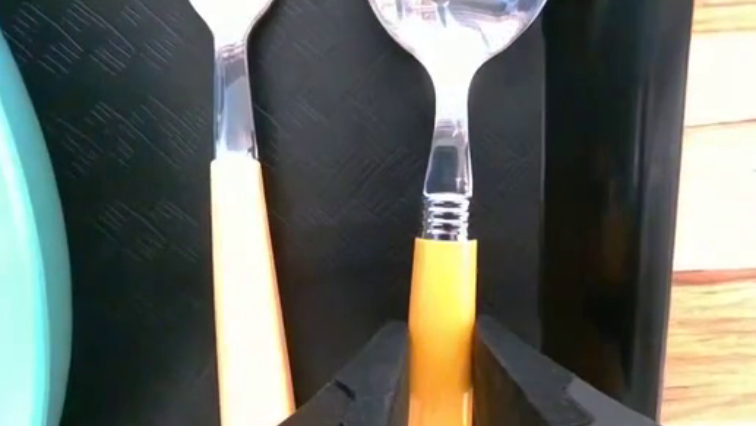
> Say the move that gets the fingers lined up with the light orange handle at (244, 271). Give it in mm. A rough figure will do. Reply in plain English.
Go 44mm left and 16mm up.
